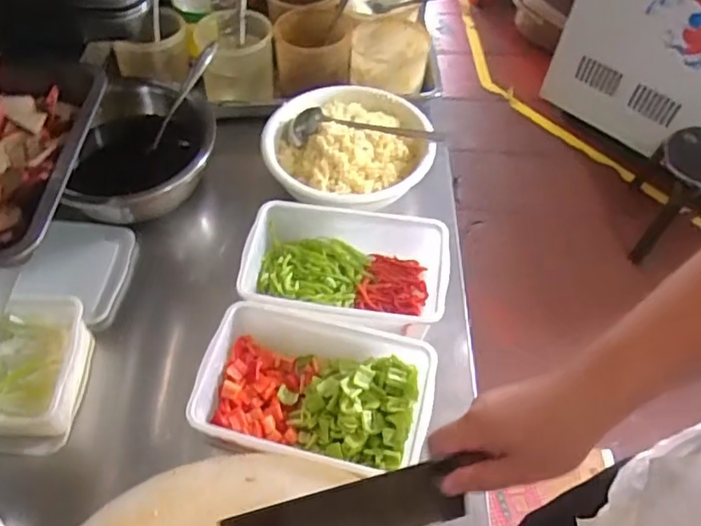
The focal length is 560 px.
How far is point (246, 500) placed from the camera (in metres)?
0.542

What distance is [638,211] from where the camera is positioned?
2082mm

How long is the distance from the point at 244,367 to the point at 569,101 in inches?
79.06

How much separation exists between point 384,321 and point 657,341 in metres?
0.327

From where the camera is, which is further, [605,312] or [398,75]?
[605,312]

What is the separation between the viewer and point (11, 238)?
0.531m

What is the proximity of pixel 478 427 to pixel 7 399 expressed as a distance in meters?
0.519

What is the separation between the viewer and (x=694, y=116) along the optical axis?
198.7cm

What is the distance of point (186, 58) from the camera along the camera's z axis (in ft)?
3.287

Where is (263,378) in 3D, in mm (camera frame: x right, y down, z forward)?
(-108, 143, 668)

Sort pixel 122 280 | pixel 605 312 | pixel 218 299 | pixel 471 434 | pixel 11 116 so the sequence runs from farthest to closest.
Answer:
1. pixel 605 312
2. pixel 218 299
3. pixel 122 280
4. pixel 11 116
5. pixel 471 434

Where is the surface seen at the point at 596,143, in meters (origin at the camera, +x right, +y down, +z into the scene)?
(0.882, -0.412, 2.242)

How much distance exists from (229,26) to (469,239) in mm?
1256

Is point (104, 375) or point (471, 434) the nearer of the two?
point (471, 434)

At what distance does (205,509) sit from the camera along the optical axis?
1.744ft

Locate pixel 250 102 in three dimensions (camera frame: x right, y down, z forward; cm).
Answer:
(-18.7, -28.0, 105.1)

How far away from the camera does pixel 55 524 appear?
0.593 meters

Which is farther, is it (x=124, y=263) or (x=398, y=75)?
(x=398, y=75)

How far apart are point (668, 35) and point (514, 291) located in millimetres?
892

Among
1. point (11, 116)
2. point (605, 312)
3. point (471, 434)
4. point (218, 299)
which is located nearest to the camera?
point (471, 434)

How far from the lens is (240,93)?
3.368 feet

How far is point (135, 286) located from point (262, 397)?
0.300m

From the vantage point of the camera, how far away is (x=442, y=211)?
0.910 meters
